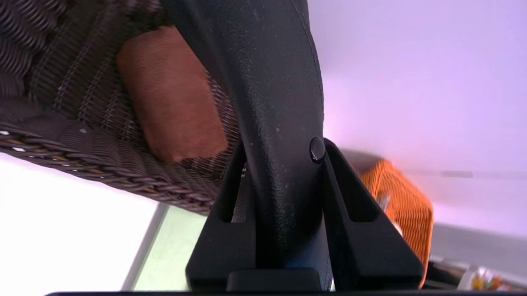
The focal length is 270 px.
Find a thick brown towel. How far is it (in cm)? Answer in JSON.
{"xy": [162, 70], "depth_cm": 24.7}
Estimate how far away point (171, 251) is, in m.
0.316
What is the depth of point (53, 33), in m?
0.242
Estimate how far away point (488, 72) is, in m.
0.252
